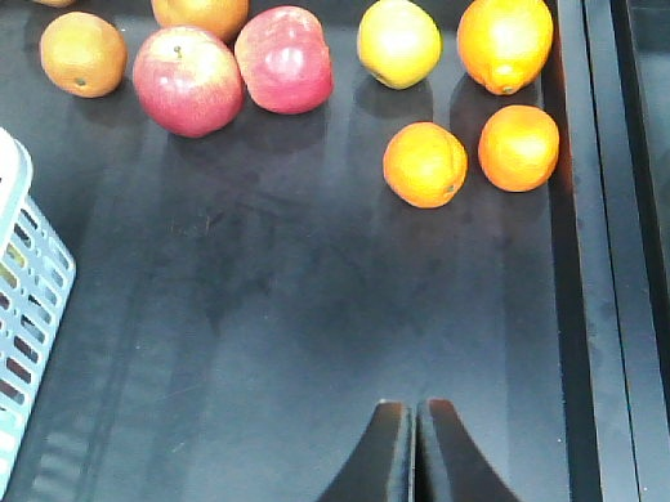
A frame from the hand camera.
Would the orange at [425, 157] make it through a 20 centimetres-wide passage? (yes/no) yes
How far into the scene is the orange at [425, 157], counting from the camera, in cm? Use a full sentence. The z-distance from the camera to the orange at [425, 157] is 54.5 centimetres.
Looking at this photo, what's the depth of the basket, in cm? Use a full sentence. The range from the camera to the basket is 47.6 centimetres.
